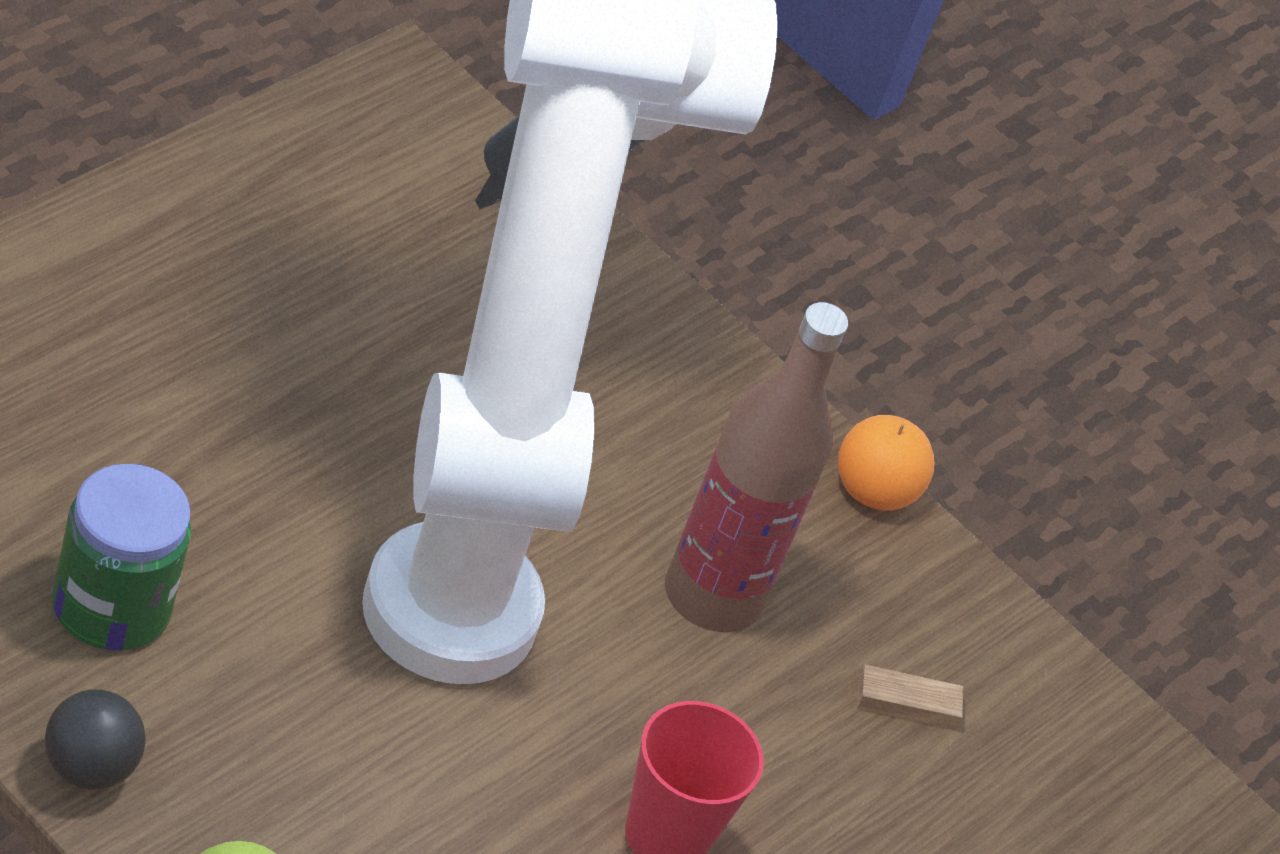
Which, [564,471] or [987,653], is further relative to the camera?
[987,653]

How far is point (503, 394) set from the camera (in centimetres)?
245.2

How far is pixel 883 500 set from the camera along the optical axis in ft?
9.117

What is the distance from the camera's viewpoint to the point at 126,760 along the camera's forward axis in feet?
8.000

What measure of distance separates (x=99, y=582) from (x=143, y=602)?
0.036 metres

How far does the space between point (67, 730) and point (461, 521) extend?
0.992ft

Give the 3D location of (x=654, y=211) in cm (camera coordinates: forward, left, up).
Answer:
(433.1, -1.7, 25.3)

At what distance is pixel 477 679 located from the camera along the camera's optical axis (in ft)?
8.537

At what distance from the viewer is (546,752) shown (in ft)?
8.481

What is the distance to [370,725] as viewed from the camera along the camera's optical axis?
256.3 cm

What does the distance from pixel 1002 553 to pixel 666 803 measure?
1679 mm

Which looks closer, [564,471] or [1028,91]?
[564,471]

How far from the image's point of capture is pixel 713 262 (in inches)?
169.24

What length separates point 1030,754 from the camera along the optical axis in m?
2.691

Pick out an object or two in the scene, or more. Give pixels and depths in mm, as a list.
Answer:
- ball (95, 739): 2426 mm
- bottle (758, 485): 2576 mm

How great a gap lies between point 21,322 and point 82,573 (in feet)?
0.992

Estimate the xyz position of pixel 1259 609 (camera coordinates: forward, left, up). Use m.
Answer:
(4.145, -0.697, -0.205)

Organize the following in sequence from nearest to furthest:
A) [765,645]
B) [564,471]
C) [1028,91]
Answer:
[564,471] < [765,645] < [1028,91]
